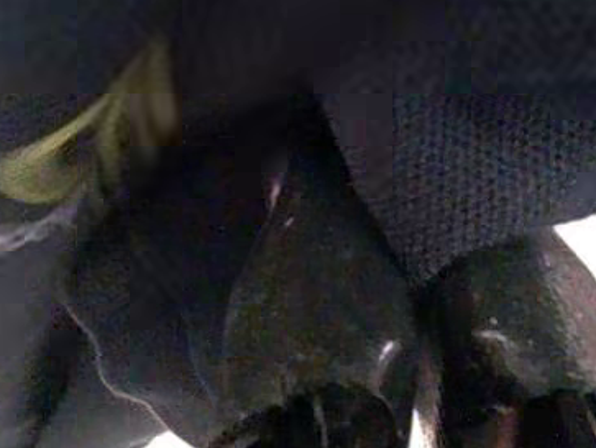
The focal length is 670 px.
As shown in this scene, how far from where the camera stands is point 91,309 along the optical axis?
0.346ft

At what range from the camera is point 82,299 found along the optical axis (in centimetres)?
10.6

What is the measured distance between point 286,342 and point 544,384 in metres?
0.02

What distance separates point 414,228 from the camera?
61 millimetres

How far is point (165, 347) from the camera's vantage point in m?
0.11

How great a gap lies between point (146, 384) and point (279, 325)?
0.196 feet

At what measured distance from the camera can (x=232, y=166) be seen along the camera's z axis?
88mm

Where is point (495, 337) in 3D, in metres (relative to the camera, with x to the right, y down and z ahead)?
(0.017, 0.010, 0.058)

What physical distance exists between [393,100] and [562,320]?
2.4cm

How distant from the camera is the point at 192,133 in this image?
8.4 centimetres

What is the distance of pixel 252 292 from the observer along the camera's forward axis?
6.1 cm

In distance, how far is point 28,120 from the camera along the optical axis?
70 millimetres

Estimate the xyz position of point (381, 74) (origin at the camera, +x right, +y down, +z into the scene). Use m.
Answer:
(0.008, -0.014, 0.059)

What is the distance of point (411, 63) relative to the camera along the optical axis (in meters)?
0.06

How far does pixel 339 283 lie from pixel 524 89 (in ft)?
0.07

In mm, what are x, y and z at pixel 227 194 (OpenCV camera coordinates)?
(-10, -4, 91)
